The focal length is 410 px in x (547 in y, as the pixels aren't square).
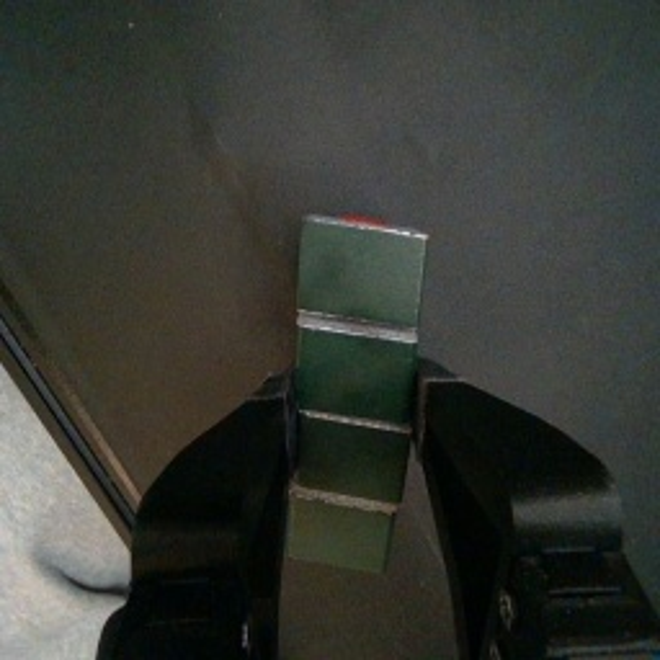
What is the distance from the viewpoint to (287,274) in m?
0.160

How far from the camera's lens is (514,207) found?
0.154 m

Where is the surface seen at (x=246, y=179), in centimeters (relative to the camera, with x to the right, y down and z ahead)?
(-3.3, -4.3, 15.5)

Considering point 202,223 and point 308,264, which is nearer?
point 308,264

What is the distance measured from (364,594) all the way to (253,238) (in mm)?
125

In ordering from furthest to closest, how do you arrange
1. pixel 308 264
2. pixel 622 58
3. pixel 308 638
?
pixel 308 638 → pixel 622 58 → pixel 308 264

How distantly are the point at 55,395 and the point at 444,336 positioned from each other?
163mm

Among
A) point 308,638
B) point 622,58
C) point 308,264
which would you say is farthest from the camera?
point 308,638

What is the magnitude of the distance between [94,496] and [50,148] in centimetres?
10.9

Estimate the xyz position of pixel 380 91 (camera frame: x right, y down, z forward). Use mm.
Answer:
(18, -66, 150)

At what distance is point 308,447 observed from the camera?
4.90 inches

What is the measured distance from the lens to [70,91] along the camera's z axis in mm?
153

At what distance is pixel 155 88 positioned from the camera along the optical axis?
152 millimetres

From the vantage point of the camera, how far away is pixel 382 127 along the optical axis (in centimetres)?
15.1

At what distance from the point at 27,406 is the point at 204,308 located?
85 mm

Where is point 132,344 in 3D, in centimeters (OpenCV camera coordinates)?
(-8.2, 0.5, 16.5)

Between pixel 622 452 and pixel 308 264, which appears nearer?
pixel 308 264

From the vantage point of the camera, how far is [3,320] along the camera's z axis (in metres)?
0.165

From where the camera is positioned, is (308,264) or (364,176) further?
(364,176)

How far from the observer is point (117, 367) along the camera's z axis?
0.167 m

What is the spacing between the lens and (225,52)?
5.87 inches

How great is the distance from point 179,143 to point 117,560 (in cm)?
13.8

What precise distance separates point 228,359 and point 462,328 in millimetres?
95
